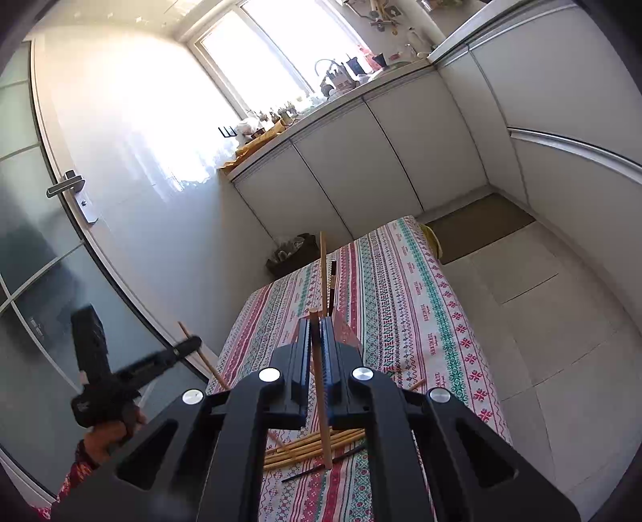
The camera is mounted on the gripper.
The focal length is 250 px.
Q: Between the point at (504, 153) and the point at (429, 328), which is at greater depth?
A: The point at (504, 153).
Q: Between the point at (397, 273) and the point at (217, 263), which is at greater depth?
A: The point at (217, 263).
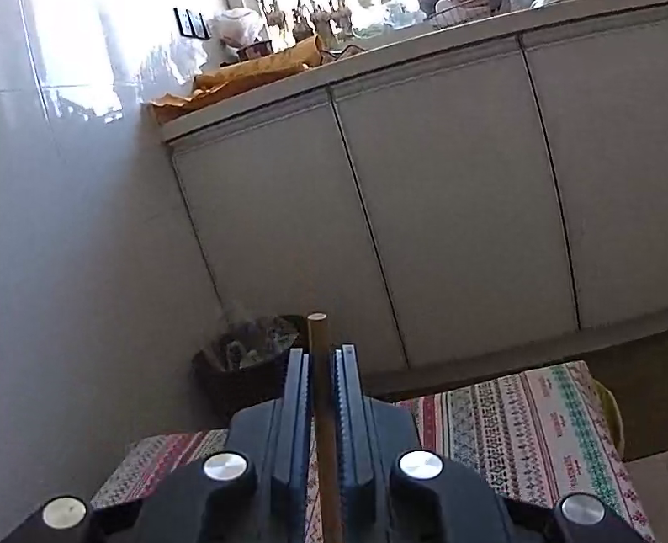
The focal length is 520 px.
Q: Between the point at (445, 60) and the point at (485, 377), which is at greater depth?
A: The point at (485, 377).
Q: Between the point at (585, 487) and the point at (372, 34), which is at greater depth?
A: The point at (372, 34).
